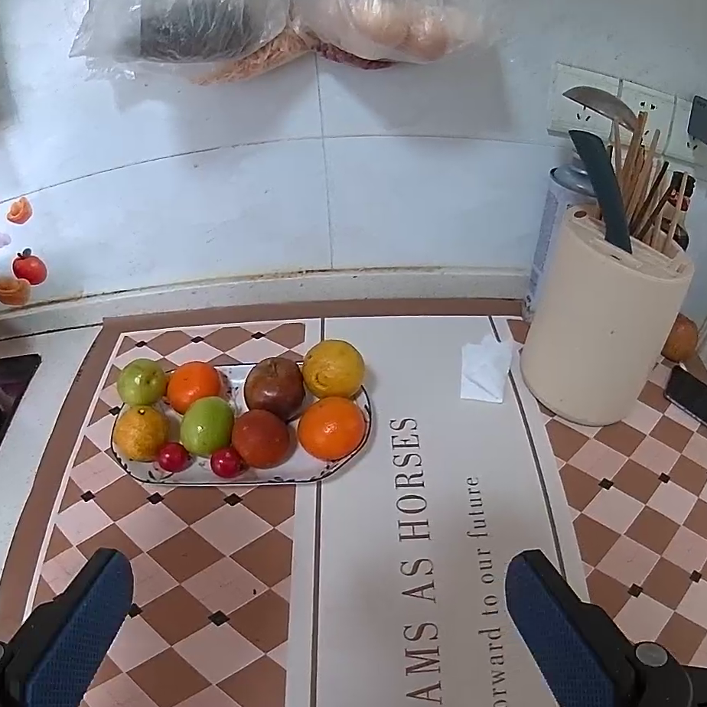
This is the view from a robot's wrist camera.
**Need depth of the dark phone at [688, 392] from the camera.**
Approx. 47.9cm.

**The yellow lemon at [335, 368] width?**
Approx. 6.0cm.

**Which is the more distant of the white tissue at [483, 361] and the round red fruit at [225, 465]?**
The white tissue.

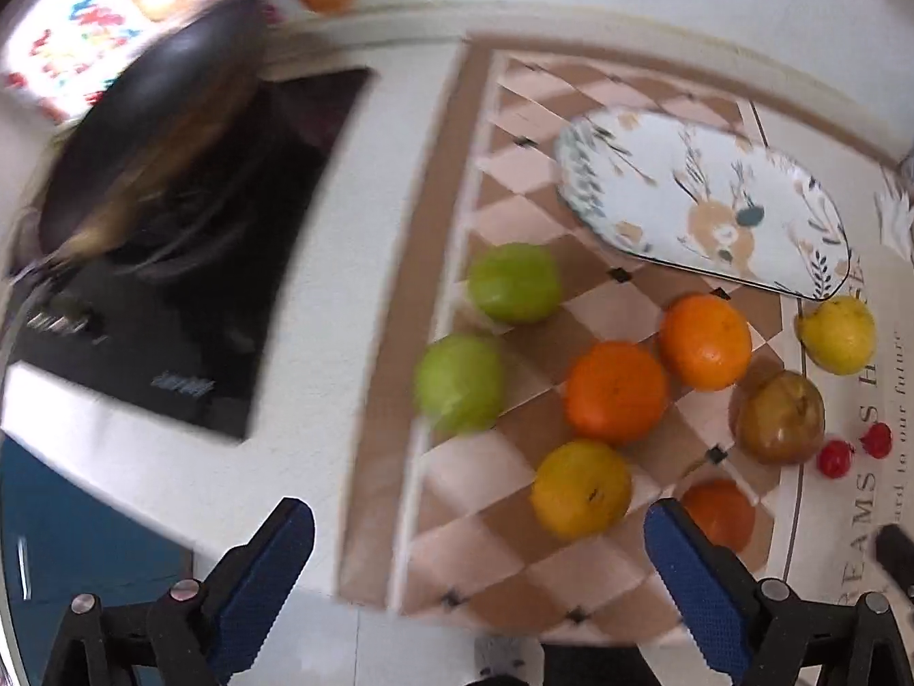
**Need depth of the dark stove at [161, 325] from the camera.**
Approx. 32.1cm.

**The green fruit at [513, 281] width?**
Approx. 5.9cm.

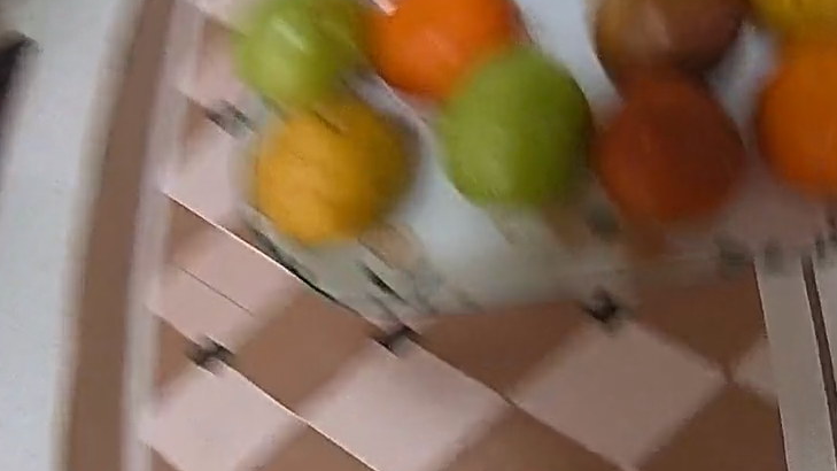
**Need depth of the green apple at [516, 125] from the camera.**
Approx. 23.3cm.

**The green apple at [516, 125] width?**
Approx. 5.5cm.

